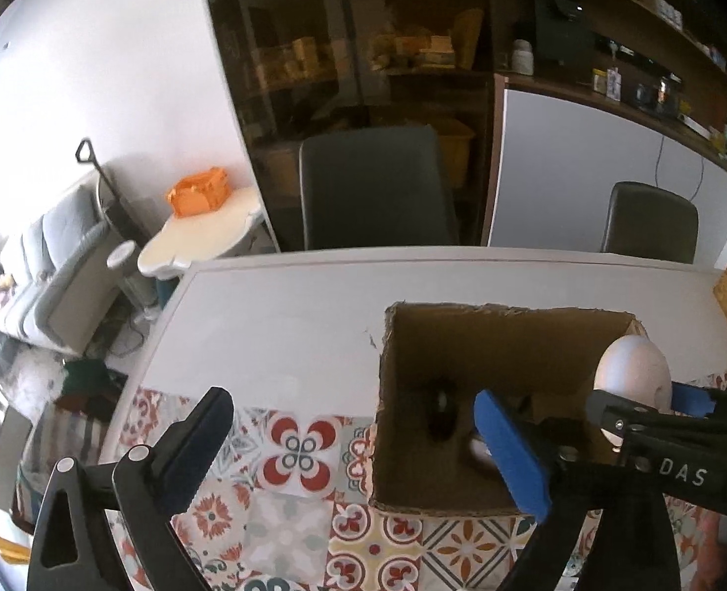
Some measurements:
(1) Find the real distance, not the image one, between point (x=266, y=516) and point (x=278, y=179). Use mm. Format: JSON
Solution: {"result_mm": 1094}
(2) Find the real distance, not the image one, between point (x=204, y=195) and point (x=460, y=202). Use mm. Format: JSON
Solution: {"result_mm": 1092}
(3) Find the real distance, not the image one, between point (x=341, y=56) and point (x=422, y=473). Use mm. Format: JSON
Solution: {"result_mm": 1040}
